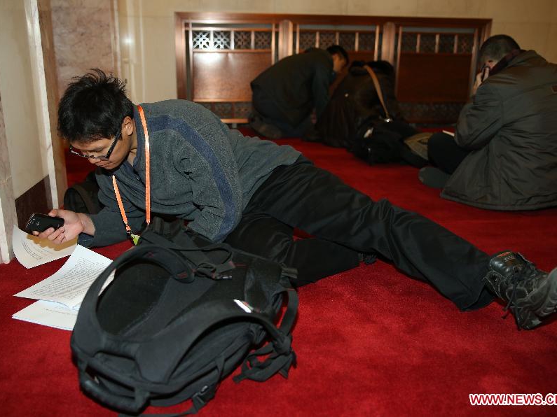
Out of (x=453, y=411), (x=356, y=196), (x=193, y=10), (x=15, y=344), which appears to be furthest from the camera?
(x=193, y=10)

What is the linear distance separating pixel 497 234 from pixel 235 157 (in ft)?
4.55

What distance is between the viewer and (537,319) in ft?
4.65

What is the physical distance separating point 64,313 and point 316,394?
799mm

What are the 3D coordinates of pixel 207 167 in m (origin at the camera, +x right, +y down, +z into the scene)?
(-0.22, -0.13, 1.49)

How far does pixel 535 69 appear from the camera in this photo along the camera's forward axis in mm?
2544

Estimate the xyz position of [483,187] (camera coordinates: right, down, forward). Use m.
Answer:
(1.15, -0.12, 2.76)

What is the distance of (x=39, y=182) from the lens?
232 centimetres

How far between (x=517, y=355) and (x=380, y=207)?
60 cm

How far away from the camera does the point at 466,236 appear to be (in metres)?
2.29

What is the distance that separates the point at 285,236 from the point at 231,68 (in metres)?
4.53

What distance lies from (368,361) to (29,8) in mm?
2154

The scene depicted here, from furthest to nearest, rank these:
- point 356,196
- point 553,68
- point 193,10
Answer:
point 193,10
point 553,68
point 356,196

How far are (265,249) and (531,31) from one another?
20.1 ft

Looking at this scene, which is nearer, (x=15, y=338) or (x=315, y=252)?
(x=15, y=338)

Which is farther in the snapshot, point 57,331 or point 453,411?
point 57,331

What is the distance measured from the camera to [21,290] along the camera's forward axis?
166cm

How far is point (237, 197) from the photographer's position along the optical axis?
153 cm

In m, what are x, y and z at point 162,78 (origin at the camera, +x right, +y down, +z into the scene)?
(-1.37, -1.55, 5.74)

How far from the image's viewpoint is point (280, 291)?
1.31m

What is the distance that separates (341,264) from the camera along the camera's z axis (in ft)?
6.02

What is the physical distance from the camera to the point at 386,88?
14.1 feet

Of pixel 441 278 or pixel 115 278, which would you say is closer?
pixel 115 278
